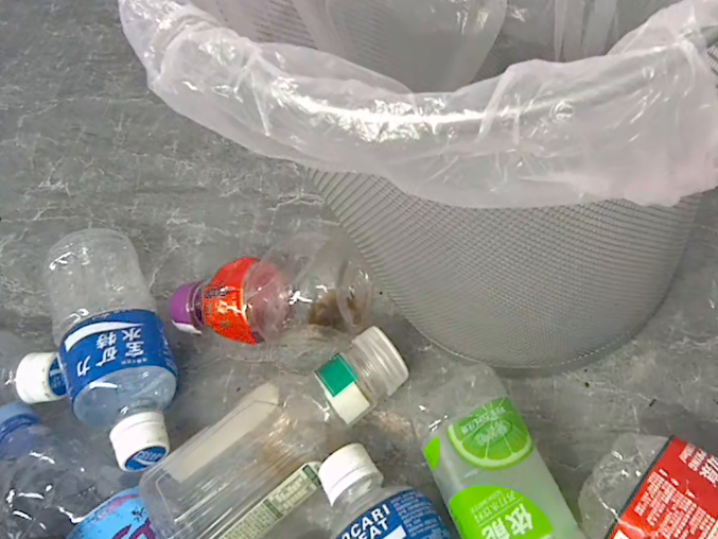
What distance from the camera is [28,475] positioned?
0.520 metres

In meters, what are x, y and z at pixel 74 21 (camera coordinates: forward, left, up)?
(0.762, 0.281, 0.238)

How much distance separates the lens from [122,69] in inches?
27.85

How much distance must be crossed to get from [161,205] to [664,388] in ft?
1.359

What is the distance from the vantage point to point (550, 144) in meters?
0.211

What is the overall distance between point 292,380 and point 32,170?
0.344m

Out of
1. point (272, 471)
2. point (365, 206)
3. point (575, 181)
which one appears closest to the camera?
point (575, 181)

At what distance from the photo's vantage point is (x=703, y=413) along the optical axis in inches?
16.34

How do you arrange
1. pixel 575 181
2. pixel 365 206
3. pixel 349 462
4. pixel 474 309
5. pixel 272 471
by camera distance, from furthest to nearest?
pixel 272 471, pixel 349 462, pixel 474 309, pixel 365 206, pixel 575 181

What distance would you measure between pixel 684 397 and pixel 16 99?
64.6cm

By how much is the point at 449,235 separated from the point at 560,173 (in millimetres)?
78

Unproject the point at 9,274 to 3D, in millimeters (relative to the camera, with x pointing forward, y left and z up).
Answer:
(628, 276, -1)

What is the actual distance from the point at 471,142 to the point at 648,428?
285 mm

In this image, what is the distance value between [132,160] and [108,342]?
20.8cm

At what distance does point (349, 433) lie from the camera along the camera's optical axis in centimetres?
47.4

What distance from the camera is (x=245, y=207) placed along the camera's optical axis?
0.590 meters

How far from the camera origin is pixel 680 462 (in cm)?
36.4

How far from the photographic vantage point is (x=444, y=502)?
15.75 inches

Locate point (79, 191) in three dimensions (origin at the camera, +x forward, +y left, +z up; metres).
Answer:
(0.648, 0.231, 0.065)

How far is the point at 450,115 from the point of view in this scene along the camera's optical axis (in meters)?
0.210

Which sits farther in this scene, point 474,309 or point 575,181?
point 474,309

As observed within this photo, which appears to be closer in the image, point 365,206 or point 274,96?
point 274,96
